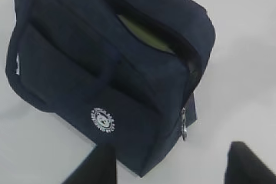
Q1. Checking alignment with the lunch box located at column 145, row 33: does the arm go left or right? Answer in a sentence.
A1. It's left for the lunch box located at column 145, row 33.

Q2. how far in front of the tool tip is the lunch box located at column 145, row 33, along the approach
Use cm. Answer in a sentence.
A2. It's 27.8 centimeters.

